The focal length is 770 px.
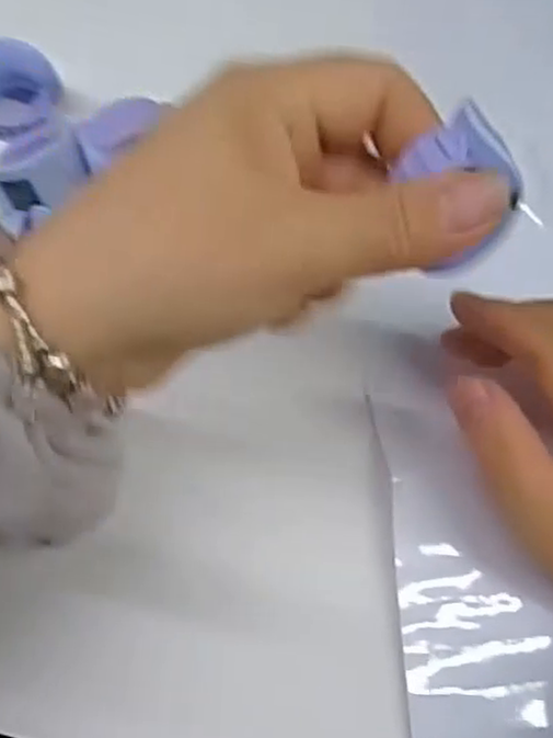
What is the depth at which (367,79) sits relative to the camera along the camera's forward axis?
0.716 feet

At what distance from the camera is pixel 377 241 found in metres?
0.204

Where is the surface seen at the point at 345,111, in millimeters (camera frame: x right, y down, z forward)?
(19, -64, 219)

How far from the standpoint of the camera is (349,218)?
202 millimetres

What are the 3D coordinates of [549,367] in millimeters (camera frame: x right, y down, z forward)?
(90, 1, 258)

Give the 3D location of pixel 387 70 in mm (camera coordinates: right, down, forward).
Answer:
(29, -73, 219)

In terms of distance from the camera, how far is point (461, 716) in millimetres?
282

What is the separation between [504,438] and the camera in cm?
25.6

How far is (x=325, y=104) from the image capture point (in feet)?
0.713

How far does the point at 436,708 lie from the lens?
282 millimetres

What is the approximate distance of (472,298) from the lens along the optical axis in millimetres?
280

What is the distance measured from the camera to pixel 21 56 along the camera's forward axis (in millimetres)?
338
